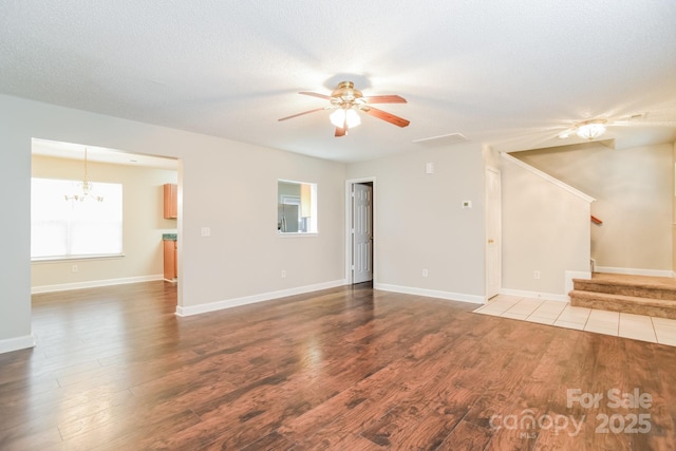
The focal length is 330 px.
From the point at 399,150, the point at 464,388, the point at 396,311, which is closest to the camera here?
the point at 464,388

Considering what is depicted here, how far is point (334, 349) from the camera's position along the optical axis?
3.18 m

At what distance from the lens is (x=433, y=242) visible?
5.53m

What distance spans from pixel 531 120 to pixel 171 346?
4706mm

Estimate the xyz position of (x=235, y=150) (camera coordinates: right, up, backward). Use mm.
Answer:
(-1549, 1128, -4922)

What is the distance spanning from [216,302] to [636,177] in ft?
23.4

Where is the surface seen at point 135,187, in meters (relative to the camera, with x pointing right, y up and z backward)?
(-4.35, 0.82, -7.03)

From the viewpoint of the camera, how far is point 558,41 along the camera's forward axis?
2.20 meters

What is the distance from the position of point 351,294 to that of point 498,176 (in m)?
3.22

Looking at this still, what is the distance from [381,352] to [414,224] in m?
3.07

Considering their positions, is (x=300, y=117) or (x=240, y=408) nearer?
(x=240, y=408)

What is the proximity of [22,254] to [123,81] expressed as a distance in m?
2.07

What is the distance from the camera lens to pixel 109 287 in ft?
21.0

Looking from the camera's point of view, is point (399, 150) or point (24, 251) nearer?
point (24, 251)

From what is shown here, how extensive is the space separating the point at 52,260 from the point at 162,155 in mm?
3821

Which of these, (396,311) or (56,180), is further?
(56,180)

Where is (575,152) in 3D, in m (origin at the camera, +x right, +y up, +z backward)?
(4.40, 1.35, -6.07)

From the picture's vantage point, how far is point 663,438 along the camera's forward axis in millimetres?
1824

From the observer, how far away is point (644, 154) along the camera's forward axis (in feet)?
18.0

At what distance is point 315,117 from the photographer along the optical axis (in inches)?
149

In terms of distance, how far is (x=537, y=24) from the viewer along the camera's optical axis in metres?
2.03

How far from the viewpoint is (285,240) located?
564cm

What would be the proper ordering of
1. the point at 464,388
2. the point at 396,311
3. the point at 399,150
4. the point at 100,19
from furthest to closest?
the point at 399,150
the point at 396,311
the point at 464,388
the point at 100,19
